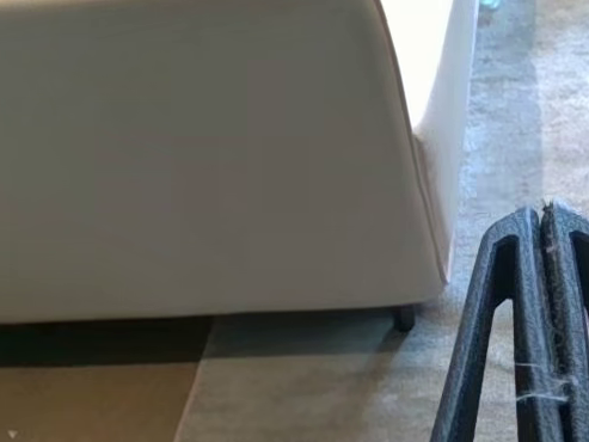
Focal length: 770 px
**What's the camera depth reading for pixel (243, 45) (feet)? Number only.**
2.7

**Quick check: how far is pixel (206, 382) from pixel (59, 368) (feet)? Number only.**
0.9

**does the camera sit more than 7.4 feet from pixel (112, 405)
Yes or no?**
No

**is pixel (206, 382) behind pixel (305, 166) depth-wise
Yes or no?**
Yes

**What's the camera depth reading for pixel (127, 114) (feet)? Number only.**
3.1

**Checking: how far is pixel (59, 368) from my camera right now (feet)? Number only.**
4.7

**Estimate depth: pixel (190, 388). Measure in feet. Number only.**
4.3

